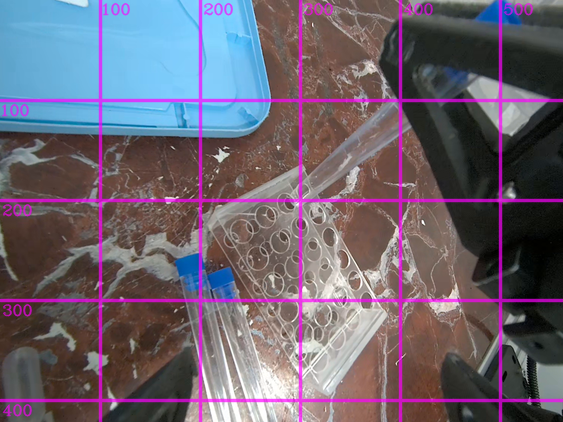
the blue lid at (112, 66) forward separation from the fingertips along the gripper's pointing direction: 13 cm
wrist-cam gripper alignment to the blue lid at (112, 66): left by 13 cm, up by 10 cm
